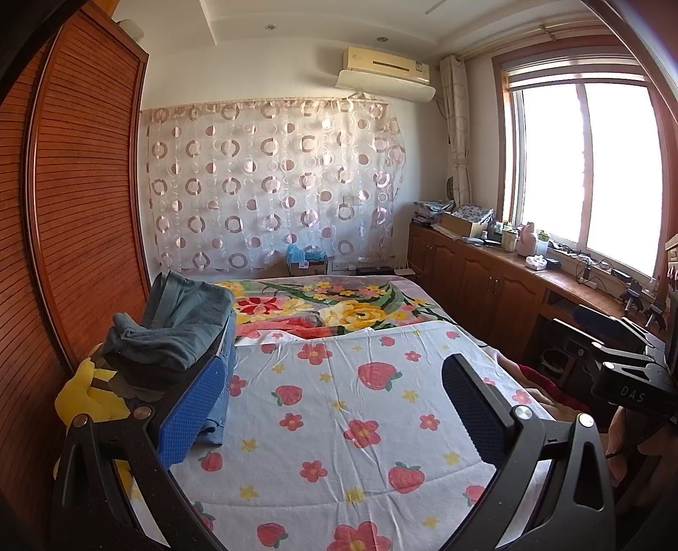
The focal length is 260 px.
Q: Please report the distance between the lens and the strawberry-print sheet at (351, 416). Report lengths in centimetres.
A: 36.6 centimeters
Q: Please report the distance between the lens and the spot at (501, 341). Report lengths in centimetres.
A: 137.5 centimeters
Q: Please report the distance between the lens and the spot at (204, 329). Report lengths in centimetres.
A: 34.6 centimeters
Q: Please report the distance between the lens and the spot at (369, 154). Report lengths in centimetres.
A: 197.7 centimeters
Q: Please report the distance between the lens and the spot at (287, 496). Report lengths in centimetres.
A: 23.9 centimeters
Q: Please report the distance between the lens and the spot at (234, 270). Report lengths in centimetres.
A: 209.3 centimeters
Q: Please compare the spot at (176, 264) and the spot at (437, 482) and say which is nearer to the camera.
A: The spot at (437, 482)
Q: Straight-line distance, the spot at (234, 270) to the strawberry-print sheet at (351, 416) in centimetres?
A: 195.3 centimeters
